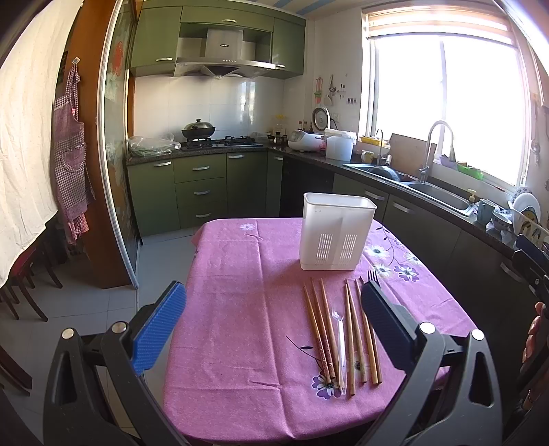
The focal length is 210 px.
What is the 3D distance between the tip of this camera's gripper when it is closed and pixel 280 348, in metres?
0.213

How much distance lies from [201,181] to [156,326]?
5.920ft

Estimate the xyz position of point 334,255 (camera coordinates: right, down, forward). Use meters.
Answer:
(0.130, 0.065, 0.432)

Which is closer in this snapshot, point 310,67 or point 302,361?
point 302,361

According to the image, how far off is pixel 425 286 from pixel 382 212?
634 mm

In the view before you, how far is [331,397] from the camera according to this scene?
20.2 centimetres

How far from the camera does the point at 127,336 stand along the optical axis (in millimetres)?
61

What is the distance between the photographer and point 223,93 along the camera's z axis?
1.934 meters

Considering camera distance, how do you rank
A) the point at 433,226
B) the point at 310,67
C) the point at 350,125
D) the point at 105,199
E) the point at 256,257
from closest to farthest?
the point at 256,257, the point at 433,226, the point at 105,199, the point at 350,125, the point at 310,67

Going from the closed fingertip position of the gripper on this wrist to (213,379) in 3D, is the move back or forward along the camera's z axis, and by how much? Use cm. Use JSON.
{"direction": "forward", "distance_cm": 9.1}

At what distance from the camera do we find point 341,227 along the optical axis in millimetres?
397

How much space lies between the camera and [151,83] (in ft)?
4.955

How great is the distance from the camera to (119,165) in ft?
3.975

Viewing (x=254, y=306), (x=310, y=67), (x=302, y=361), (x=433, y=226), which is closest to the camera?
(x=302, y=361)

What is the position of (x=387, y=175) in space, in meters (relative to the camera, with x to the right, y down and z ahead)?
(0.687, -0.294, 1.109)

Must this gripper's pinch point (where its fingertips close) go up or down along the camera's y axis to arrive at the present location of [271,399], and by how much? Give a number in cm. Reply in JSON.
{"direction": "down", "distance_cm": 19.0}

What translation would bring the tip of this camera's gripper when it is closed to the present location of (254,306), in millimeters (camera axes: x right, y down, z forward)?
(-31, 110, 223)

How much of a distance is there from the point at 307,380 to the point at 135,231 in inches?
71.81

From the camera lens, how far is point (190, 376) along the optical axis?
220 mm

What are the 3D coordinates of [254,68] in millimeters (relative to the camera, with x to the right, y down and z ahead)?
(-172, -1520, 1639)

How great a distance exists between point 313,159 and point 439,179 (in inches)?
35.54

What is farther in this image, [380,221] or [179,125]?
[179,125]

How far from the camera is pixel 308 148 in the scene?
1625 mm

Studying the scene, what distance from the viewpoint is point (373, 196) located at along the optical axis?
0.976m

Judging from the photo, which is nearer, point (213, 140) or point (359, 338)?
point (359, 338)

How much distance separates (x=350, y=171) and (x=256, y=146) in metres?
1.049

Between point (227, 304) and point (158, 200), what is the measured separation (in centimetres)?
158.5
